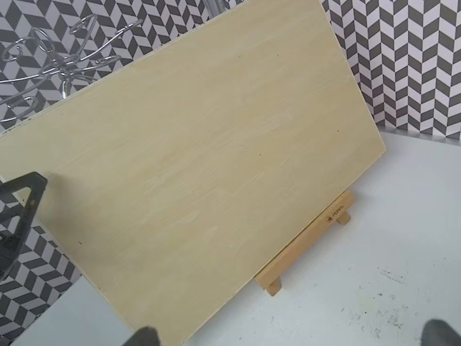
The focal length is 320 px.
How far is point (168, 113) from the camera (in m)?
0.379
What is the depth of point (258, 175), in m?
0.434
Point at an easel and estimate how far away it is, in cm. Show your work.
Location: (335, 213)
Edges: (262, 287), (353, 197)
Size in the image = √((353 - 262)² + (287 - 197)²) = 128 px
Physical size ≈ 18.9 cm
Depth = focal length · physical size / size in the image = 320 · 18.9 / 128 = 47.2 cm
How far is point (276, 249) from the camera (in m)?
0.451
